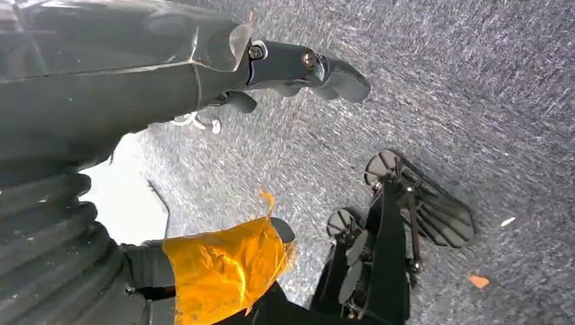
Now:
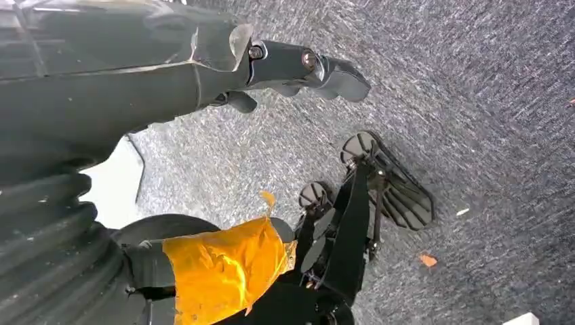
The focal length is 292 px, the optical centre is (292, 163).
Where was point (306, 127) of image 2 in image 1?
[325, 154]
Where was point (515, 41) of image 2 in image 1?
[530, 37]
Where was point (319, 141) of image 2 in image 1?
[340, 166]
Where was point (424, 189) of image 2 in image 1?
[460, 202]
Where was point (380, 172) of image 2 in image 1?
[409, 189]
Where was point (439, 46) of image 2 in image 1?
[450, 54]
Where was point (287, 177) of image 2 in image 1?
[312, 207]
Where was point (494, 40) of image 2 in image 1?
[507, 40]
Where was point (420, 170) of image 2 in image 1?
[451, 183]
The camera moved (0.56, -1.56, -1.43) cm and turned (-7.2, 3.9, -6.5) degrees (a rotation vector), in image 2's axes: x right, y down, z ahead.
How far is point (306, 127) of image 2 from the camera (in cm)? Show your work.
Match in image 1: (325, 154)
Lens distortion: small
With the camera's turn undone = (325, 154) rotated by (7.2, -3.9, 6.5) degrees = (308, 120)
Disparity in y = 120 - 127 = -7 px, too small to triangulate
Depth ≈ 73.8 cm
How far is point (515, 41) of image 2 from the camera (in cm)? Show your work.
Match in image 1: (530, 37)
Lens distortion: small
With the camera's turn undone = (530, 37) rotated by (7.2, -3.9, 6.5) degrees = (525, 27)
Disparity in y = 27 - 41 = -14 px
Pixels from centre = 27 - 163 = -136 px
Depth = (focal length × move down - pixels from centre × move ahead) / disparity = (292 × (-1.56) - (-136) × (-1.43)) / (-14) = (-455.52 - 194.48) / (-14) = -650 / (-14) = 46.4 cm
